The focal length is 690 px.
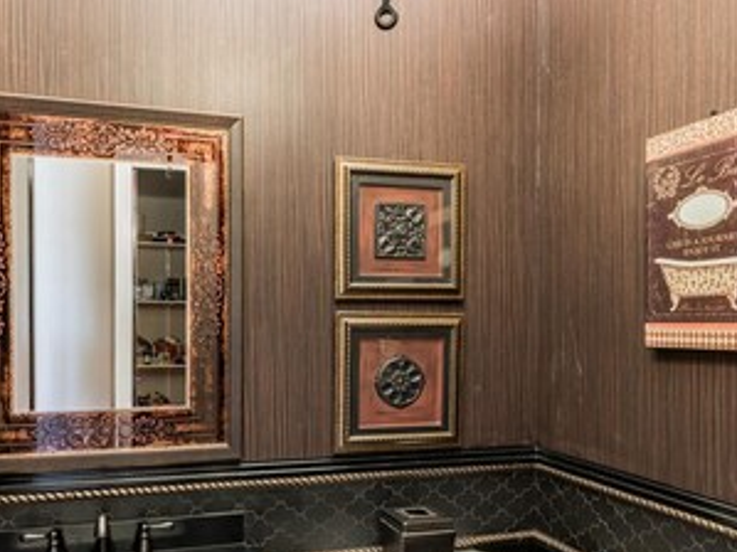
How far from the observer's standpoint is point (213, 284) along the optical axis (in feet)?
5.55

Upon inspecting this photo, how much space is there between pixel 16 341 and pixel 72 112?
0.55 m

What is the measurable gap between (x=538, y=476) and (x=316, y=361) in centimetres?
74

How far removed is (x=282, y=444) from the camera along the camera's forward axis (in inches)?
68.7

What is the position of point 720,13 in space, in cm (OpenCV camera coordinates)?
(71, -53, 153)

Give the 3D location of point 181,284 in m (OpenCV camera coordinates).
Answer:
(-0.47, 0.03, 1.67)

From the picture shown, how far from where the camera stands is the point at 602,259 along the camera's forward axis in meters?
1.82

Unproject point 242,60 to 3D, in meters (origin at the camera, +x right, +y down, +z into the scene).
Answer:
(-0.33, -0.54, 1.76)

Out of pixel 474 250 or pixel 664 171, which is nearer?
pixel 664 171

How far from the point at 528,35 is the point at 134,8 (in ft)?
3.59

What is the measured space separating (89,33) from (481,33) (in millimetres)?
1048

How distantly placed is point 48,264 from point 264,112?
0.65 m

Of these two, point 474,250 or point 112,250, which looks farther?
point 474,250

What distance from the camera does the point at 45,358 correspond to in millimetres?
1551

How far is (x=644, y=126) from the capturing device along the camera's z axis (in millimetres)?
1711

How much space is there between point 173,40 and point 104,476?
108 cm

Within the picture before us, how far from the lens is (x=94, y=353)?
62.6 inches

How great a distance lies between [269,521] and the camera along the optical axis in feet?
5.62

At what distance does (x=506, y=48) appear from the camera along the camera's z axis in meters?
2.04

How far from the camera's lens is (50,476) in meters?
1.54

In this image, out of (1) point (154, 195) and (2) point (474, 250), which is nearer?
(1) point (154, 195)
